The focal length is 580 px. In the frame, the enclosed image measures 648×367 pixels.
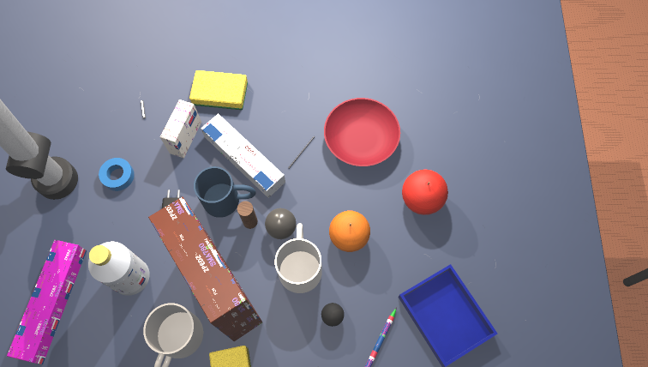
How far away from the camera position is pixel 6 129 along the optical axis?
0.88m

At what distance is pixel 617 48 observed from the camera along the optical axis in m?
2.27

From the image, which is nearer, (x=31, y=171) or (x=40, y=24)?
(x=31, y=171)

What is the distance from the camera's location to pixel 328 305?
0.98 meters

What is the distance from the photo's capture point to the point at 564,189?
43.17 inches

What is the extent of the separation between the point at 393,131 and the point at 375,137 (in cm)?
3.8

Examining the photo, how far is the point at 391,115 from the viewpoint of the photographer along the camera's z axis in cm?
112.7

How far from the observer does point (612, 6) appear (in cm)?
234.5

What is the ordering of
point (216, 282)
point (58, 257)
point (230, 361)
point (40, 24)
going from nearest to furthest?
1. point (216, 282)
2. point (230, 361)
3. point (58, 257)
4. point (40, 24)

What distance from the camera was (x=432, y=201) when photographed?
101.8 cm

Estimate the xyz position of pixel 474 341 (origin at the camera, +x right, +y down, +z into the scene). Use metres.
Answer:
(0.259, 0.272, 0.990)

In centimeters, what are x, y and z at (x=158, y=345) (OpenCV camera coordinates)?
(-28.2, 27.5, 97.8)

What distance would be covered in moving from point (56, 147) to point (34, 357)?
406 millimetres

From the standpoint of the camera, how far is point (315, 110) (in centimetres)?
116.4

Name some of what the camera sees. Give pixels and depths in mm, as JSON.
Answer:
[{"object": "box", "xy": [181, 129], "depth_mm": 1068}, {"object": "ball", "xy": [280, 223], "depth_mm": 1016}, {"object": "cylinder", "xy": [247, 214], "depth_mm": 1003}]

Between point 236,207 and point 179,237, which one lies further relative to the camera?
point 236,207

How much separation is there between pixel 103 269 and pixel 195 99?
395mm

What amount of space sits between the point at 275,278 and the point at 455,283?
322 millimetres
